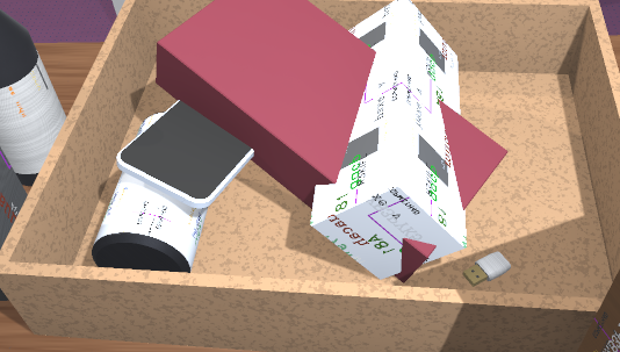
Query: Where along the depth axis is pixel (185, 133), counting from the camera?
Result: Approx. 476mm.
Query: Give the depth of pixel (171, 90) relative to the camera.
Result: Approx. 498mm.
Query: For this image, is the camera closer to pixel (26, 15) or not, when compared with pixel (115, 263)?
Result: No.
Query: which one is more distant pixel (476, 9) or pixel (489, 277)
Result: Pixel (476, 9).
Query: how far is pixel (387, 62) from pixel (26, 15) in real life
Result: Approx. 2051mm.
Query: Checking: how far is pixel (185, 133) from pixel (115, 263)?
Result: Approx. 101mm.
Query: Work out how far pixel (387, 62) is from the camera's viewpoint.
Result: Approx. 486mm.
